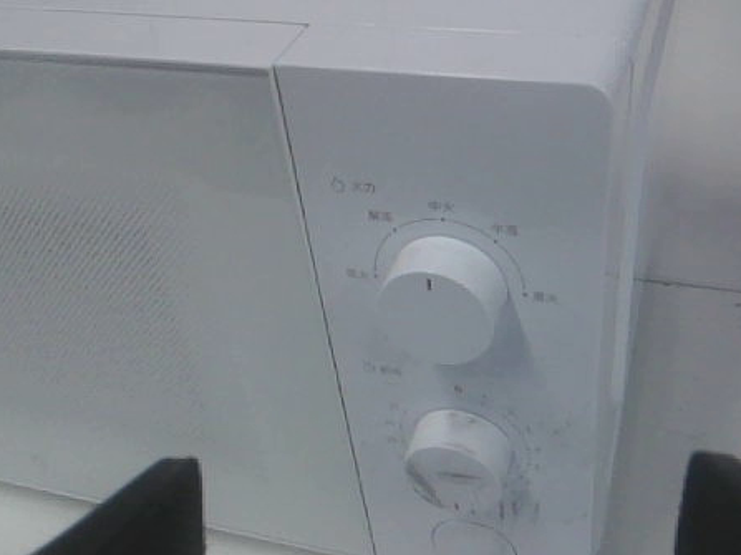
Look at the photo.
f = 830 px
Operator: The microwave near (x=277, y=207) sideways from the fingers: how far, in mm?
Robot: left 48 mm
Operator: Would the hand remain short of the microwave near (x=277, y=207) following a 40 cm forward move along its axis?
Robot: no
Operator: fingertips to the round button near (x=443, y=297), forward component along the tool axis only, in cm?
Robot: 12.3 cm
